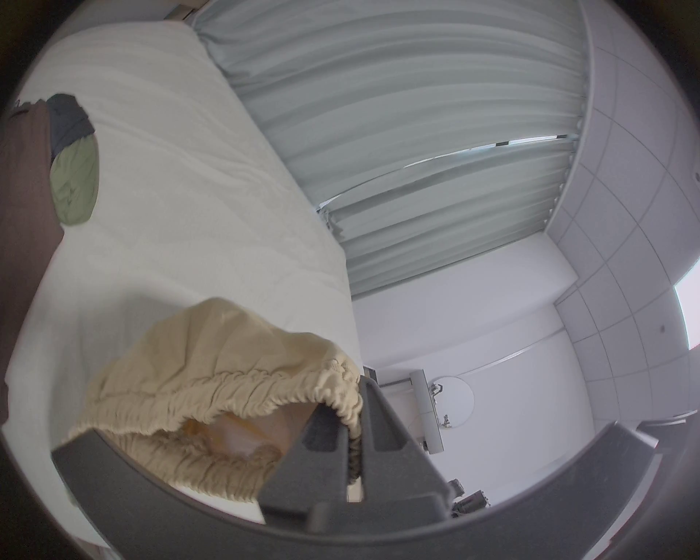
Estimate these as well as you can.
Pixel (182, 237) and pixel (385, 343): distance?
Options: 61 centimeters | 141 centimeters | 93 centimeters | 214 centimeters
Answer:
214 centimeters
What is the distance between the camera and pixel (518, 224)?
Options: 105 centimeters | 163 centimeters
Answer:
163 centimeters
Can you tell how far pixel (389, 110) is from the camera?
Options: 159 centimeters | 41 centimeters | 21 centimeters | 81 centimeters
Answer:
81 centimeters
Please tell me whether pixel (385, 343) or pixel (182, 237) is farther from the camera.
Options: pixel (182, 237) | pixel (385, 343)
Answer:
pixel (385, 343)
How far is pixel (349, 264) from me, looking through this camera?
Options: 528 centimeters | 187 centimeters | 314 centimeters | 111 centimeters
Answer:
187 centimeters
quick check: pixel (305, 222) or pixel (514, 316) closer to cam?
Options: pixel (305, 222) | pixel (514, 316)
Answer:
pixel (305, 222)
